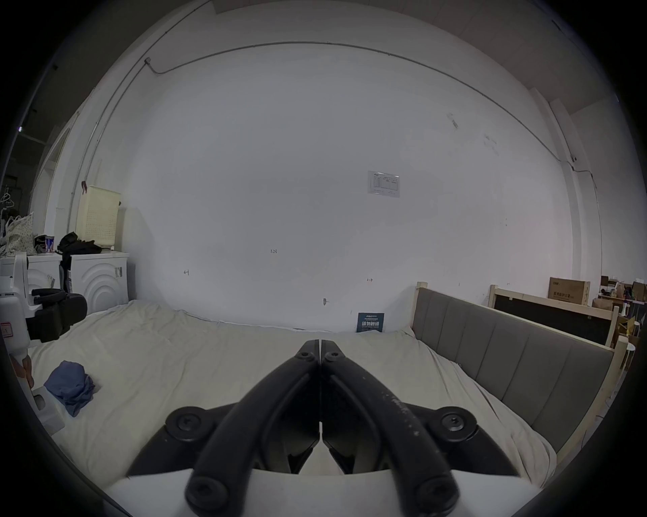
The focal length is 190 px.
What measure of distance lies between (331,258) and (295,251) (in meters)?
0.225

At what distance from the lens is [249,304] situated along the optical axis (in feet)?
3.763

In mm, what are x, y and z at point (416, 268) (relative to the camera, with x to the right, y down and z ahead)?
(627, 66, 1200)

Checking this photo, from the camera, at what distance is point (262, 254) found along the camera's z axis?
1.150 m

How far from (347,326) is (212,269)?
968mm

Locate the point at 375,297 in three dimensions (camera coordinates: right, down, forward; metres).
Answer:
(0.336, 0.245, 1.189)

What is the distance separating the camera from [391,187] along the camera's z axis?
1.183 m

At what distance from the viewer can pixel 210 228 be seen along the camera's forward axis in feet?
3.709

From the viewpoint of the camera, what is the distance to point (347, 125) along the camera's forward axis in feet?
3.798

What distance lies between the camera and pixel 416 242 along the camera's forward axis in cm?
119.7

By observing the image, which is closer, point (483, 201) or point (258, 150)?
point (258, 150)

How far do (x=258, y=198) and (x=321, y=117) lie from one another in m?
0.752

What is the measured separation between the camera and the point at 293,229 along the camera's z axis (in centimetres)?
115.9

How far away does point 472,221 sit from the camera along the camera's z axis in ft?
3.990

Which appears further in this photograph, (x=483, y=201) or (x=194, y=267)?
(x=483, y=201)

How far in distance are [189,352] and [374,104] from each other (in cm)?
195.8

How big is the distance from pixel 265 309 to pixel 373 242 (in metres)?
0.809

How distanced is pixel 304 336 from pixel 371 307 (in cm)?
46.6

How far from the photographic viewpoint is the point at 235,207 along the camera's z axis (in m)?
1.137

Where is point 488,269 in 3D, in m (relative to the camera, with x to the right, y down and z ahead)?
(1.394, 0.091, 1.231)
